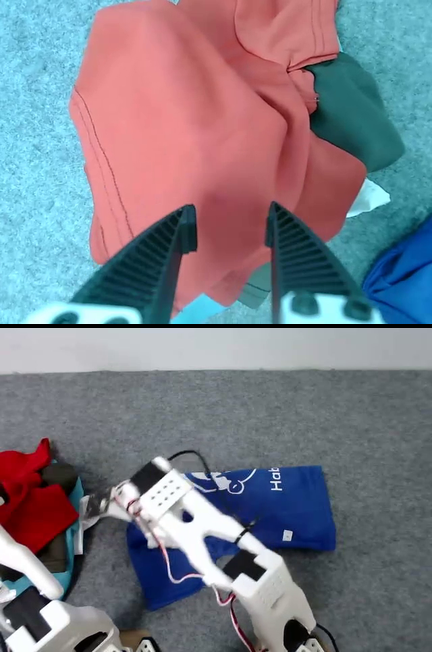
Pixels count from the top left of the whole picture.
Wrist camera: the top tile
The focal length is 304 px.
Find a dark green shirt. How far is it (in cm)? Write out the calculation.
Position in the image: (351, 109)
Edges: (324, 62), (373, 171)
Apparent size = √((373 − 324)² + (171 − 62)²) = 120 px
Actual size ≈ 7.9 cm
Depth = focal length × actual size ÷ apparent size = 304 × 7.9 ÷ 120 = 20.0 cm
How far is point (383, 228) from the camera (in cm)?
26.3
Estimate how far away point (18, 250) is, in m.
0.273
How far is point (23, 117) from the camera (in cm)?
26.6
